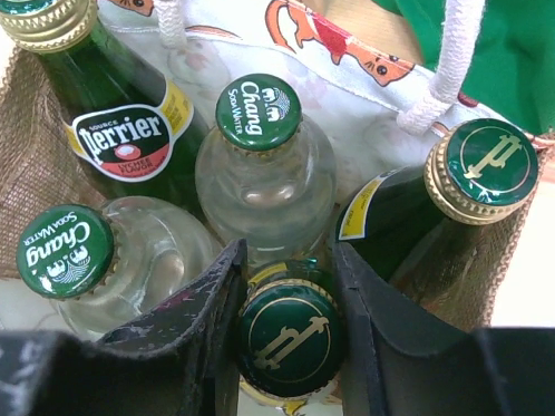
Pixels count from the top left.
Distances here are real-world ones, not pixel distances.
I want to know how far the spot at pixel 293,298 is from the spot at pixel 67,57. Reply in plain English.
Just about 10.7 cm.

Compute the depth of the spot at pixel 324,177 in camera coordinates. Reply in plain English.
I'd estimate 18.3 cm.

I want to know how far the spot at pixel 449,238 is from the camera. Reply in plain English.
It's 15.5 cm away.

Can you tell me whether the spot at pixel 67,57 or the spot at pixel 235,184 is closer to the camera? Reply in plain English.
The spot at pixel 67,57.

Is the spot at pixel 64,279 more distant from the camera than 29 cm? (yes/no)
No

Depth estimate for the spot at pixel 297,270, please. Reply in plain English.
11.6 cm or so.

What's the distance to the spot at pixel 293,298 from the camera position? Reply in plain English.
Roughly 9.6 cm.

Determine the distance from the spot at pixel 324,177 to the spot at pixel 297,270. Reply in plain English.
About 7.4 cm apart.

